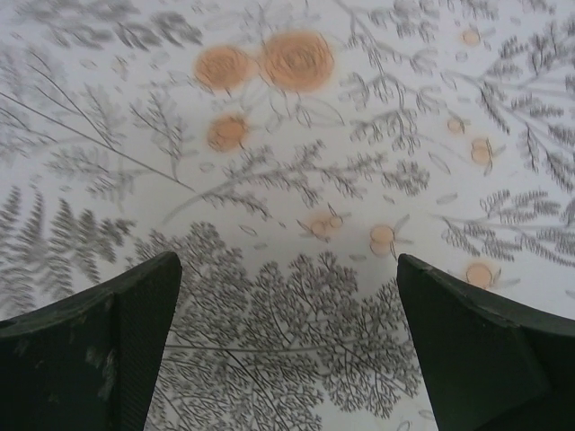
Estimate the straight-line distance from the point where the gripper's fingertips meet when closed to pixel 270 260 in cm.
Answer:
1.8

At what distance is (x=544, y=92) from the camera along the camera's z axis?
184 mm

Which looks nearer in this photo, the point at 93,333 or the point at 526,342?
the point at 526,342

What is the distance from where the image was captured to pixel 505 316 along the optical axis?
80mm

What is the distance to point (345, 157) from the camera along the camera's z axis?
0.580 feet

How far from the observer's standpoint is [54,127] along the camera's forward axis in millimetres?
184

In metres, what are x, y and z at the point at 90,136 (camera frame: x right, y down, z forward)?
(-0.101, -0.041, 0.182)

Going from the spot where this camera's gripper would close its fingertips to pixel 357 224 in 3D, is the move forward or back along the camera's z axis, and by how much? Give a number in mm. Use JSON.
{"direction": "forward", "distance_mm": 19}

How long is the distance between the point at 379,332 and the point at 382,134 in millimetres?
97

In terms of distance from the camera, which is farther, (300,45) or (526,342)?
(300,45)

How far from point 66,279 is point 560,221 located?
0.237 metres

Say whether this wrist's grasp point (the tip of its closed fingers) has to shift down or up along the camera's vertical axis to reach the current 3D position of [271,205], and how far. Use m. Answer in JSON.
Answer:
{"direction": "up", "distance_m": 0.024}

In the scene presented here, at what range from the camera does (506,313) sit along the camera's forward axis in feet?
0.268

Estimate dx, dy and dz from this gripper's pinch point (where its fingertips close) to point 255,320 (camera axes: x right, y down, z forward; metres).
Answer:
(-0.014, 0.028, 0.010)

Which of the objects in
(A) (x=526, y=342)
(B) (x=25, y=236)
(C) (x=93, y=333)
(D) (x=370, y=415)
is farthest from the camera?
(B) (x=25, y=236)

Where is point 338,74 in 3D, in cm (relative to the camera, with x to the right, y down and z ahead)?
(2.9, -7.6, 18.8)

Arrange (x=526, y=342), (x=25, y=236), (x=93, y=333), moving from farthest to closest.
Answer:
(x=25, y=236) > (x=93, y=333) > (x=526, y=342)

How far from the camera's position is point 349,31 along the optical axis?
0.638ft

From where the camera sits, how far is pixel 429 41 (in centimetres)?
19.2

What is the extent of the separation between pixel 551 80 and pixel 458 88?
50 millimetres

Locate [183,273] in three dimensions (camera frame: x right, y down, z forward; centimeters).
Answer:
(-4.7, 2.7, 16.5)

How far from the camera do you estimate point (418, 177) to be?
0.174m

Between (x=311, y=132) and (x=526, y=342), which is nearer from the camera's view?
(x=526, y=342)

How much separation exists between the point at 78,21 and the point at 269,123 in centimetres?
12.8

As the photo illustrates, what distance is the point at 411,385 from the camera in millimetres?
151

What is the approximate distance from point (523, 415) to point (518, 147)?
14.9cm
